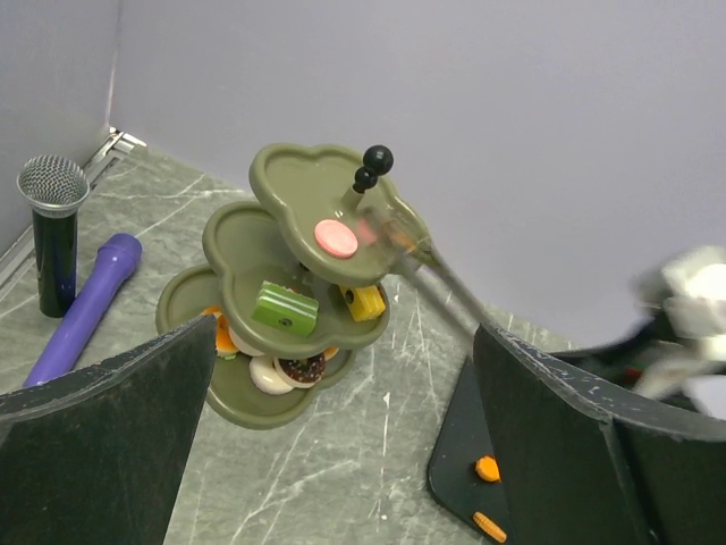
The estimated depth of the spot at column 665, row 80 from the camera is 57.3cm.
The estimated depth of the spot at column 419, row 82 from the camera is 61.6cm.
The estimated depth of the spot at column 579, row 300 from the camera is 88.4cm.
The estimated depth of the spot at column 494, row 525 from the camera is 59.0cm.
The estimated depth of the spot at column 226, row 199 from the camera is 74.5cm.
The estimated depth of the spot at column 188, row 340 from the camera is 12.6cm.
